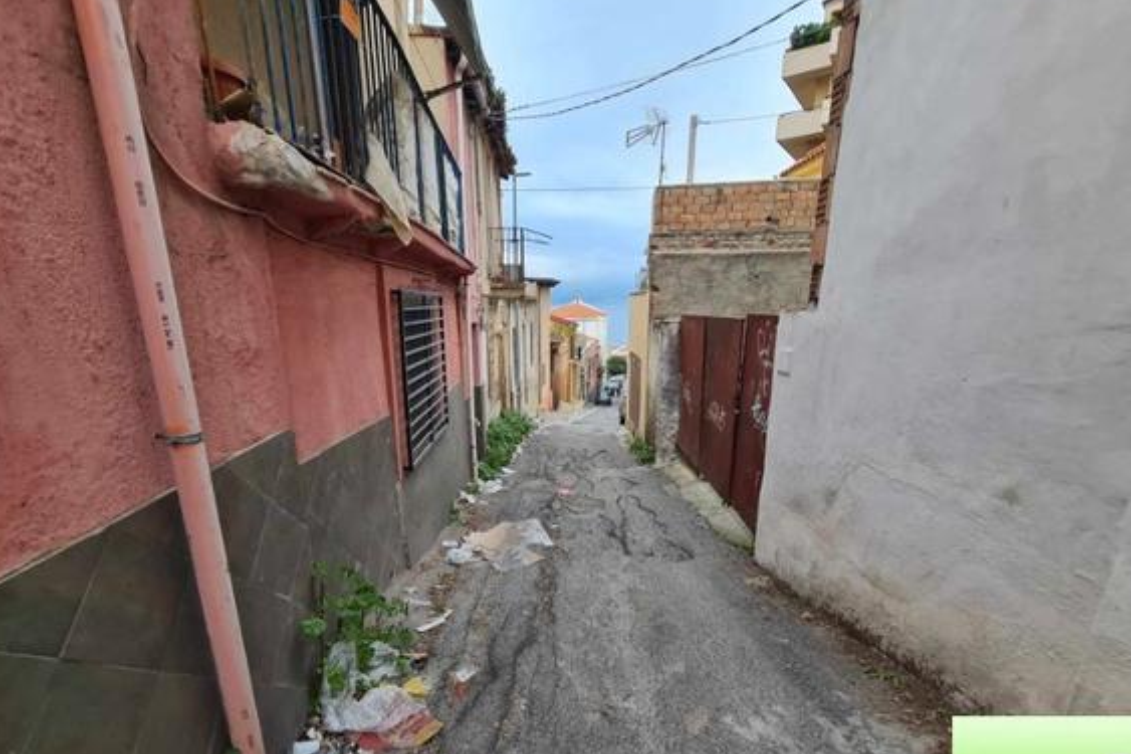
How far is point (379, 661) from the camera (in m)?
2.95
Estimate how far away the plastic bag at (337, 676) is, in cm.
267.7
